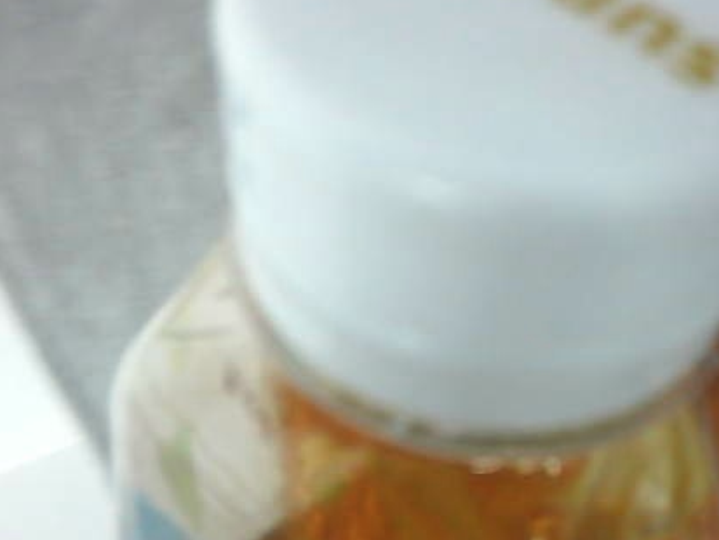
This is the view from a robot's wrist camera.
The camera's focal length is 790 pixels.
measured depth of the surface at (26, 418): 0.725 m
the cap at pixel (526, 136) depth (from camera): 0.223 m
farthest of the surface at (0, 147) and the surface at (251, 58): the surface at (0, 147)
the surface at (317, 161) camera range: 0.241 m
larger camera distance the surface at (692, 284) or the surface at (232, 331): the surface at (232, 331)
